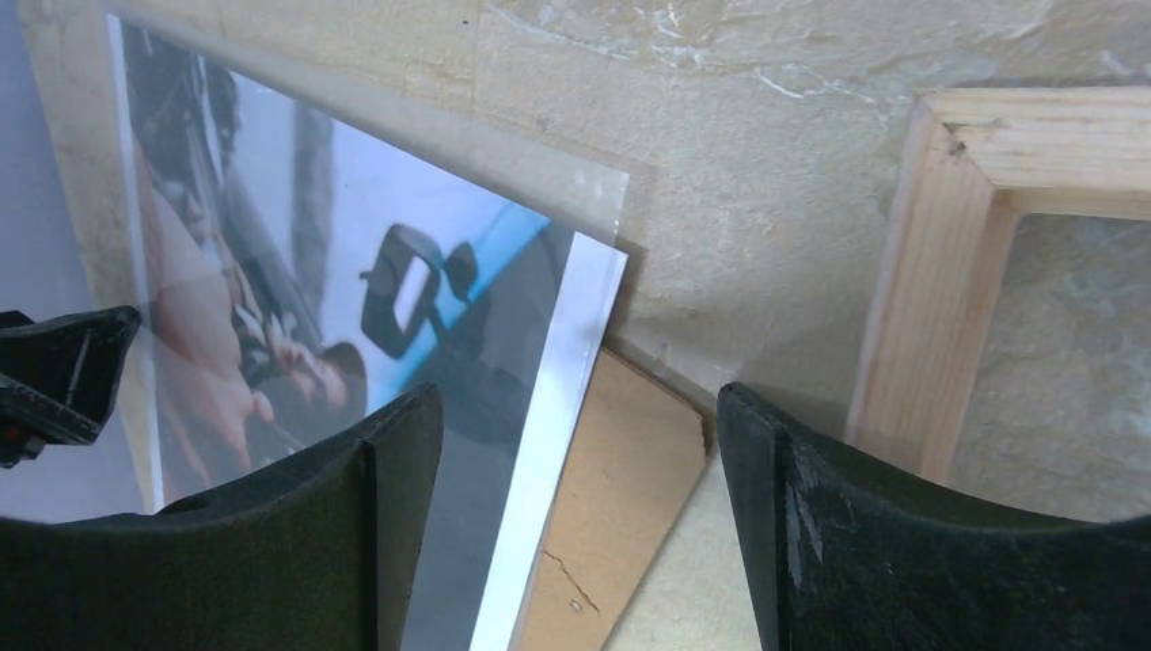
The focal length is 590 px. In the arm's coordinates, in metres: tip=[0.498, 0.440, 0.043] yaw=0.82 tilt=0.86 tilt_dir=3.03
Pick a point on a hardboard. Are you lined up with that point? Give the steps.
Hardboard: pixel (637, 460)
Going straight down, the gripper lands at: (617, 377)
Gap right in the image ≈ 0.006 m
Gap up in the image ≈ -0.025 m
Image right, in the arm's axes = (cos(yaw), sin(yaw)) = (cos(0.82), sin(0.82)) = (0.682, 0.731)
Image up, in the arm's axes = (-sin(yaw), cos(yaw)) = (-0.731, 0.682)
Move = gap right × image right + gap up × image up = 0.006 × (0.682, 0.731) + (-0.025) × (-0.731, 0.682) = (0.022, -0.013) m
Target = tip + move = (0.498, 0.440) + (0.022, -0.013) = (0.520, 0.427) m
Length of the move = √(0.022² + (-0.013)²) = 0.026 m
Lined up (within 0.02 m)? 0.026 ≥ 0.02, so no
